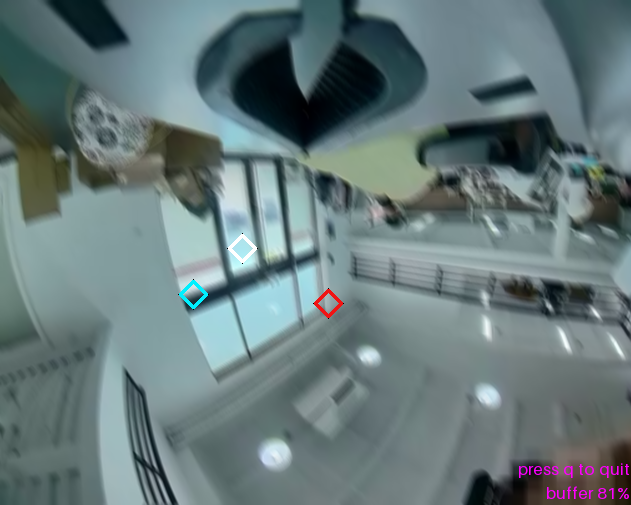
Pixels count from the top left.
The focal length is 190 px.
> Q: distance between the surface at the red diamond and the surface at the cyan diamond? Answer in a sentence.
The distance from the surface at the red diamond to the surface at the cyan diamond is 359 centimetres.
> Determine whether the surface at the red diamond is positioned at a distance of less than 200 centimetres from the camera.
Nope.
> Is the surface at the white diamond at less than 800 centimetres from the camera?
Yep.
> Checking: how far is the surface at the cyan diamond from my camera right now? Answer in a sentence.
From the viewpoint of this photo, the surface at the cyan diamond is 293 centimetres away.
